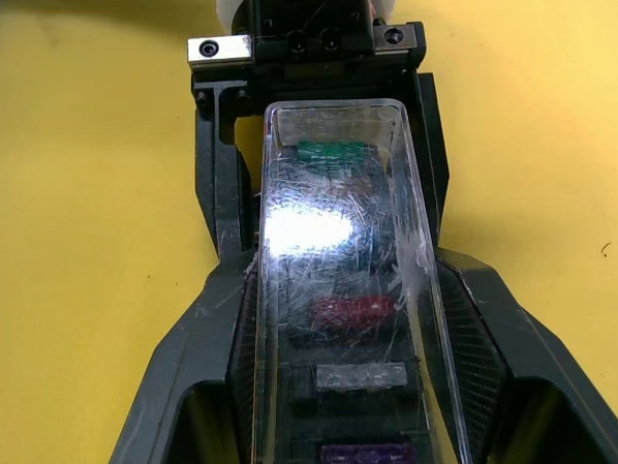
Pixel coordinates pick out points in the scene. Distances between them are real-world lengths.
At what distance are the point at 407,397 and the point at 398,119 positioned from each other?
6.9 centimetres

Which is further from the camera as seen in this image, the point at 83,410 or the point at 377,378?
the point at 83,410

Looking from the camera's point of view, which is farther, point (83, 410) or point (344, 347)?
point (83, 410)

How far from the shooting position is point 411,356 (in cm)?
7.8

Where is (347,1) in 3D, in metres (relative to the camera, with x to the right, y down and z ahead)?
(0.012, -0.069, 0.119)

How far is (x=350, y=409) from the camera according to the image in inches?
2.87

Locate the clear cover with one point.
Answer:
[338,291]

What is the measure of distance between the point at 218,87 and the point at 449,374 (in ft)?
0.34

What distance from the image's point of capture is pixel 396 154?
0.345 ft

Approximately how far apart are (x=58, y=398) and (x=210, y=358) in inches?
3.05

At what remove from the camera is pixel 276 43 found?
118 millimetres

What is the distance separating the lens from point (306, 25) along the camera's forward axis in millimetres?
119

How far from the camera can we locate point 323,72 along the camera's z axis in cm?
12.5

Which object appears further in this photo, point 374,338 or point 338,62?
point 338,62

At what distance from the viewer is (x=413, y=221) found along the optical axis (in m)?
0.09

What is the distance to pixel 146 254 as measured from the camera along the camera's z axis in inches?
5.09

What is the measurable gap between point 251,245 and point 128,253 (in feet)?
0.14

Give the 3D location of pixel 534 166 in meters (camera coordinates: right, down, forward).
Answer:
(0.090, -0.026, 0.159)

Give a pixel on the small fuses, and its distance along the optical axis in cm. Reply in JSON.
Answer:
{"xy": [351, 311], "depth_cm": 8.2}
